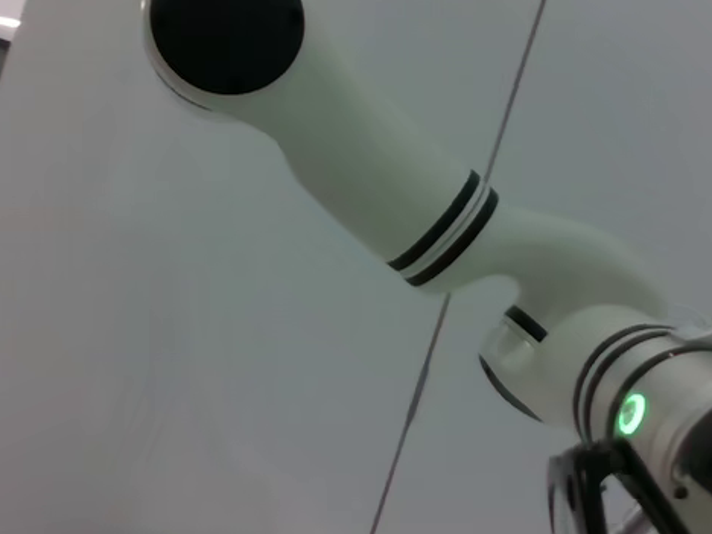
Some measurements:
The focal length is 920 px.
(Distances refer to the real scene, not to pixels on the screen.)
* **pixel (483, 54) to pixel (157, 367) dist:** 35 cm
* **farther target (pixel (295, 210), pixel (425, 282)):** Pixel (295, 210)
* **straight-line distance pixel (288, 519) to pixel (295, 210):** 24 cm
